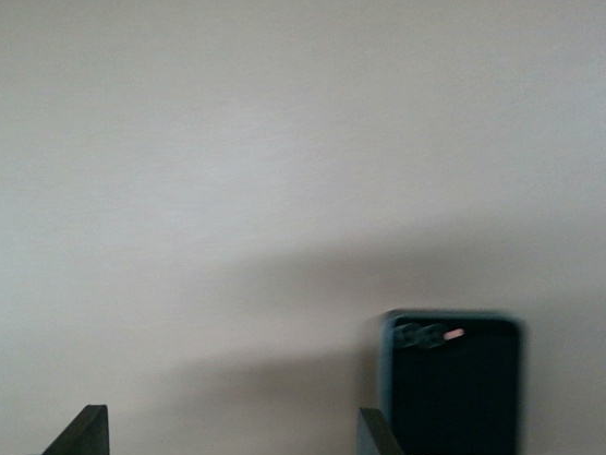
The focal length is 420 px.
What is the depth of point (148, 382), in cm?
25.3
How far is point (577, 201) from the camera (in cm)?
22.3
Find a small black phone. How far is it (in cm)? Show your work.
Pixel: (449, 369)
Edges: (381, 385), (520, 389)
Apparent size = sqrt((520 - 381)^2 + (389 - 385)^2) = 139 px
Real size ≈ 6.9 cm
Distance = focal length * real size / apparent size = 420 * 6.9 / 139 = 20.8 cm
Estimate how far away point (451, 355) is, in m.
0.209
